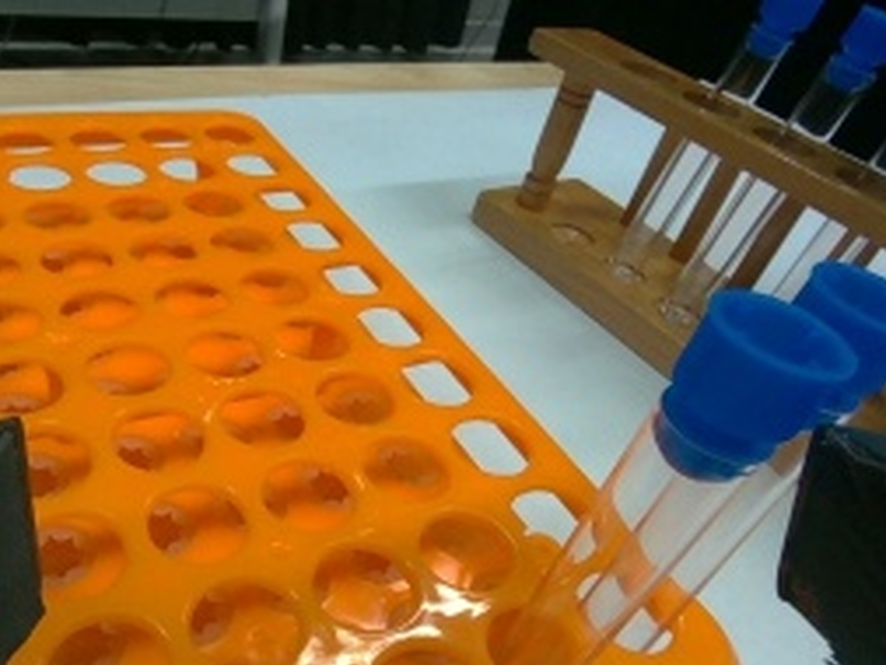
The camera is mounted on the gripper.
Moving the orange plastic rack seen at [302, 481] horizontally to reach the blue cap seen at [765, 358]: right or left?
Right.
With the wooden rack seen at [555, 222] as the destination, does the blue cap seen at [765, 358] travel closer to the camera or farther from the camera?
Farther.
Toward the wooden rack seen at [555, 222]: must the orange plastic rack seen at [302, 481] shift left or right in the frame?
Right.
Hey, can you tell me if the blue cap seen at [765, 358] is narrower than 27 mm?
Yes.
